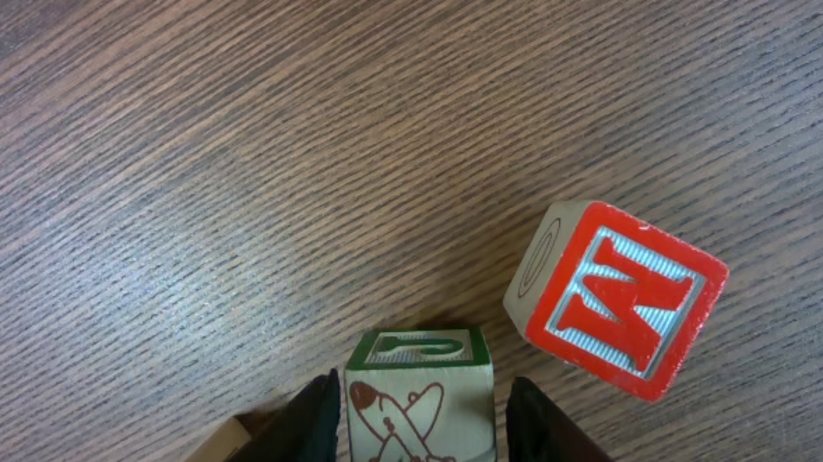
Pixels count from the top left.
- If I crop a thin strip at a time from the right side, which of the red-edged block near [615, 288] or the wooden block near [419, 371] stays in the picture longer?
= the wooden block
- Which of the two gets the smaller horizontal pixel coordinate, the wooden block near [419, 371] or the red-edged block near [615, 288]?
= the wooden block
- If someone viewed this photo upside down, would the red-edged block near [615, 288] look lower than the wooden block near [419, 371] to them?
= yes
